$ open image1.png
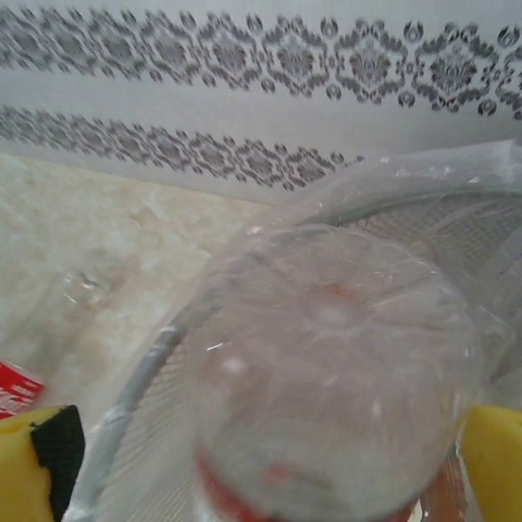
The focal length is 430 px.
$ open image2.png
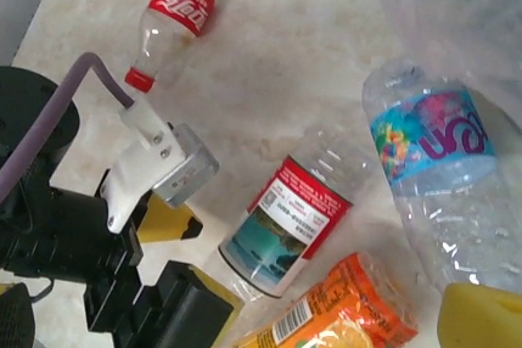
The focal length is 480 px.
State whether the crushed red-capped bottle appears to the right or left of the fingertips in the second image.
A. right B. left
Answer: B
